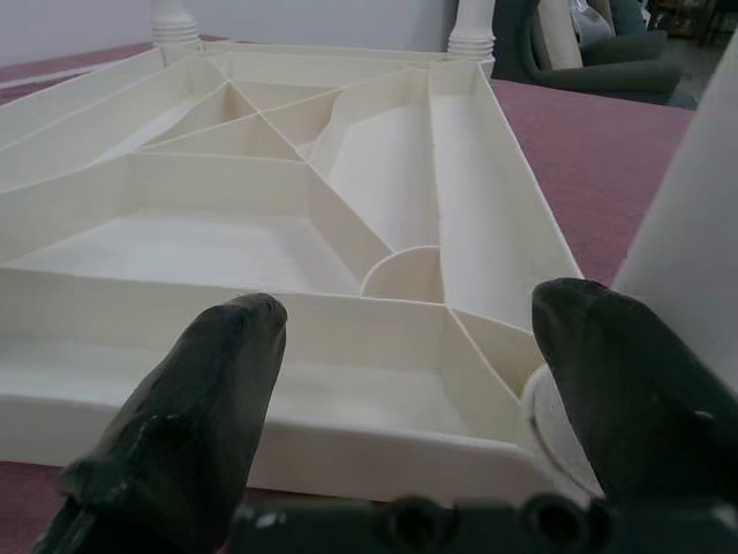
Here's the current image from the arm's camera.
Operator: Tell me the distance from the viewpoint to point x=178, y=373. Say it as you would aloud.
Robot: Sixty-five millimetres.
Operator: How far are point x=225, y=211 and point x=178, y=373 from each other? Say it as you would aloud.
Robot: One hundred sixty-three millimetres.
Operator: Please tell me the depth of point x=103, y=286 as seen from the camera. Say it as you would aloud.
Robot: One hundred thirty millimetres.
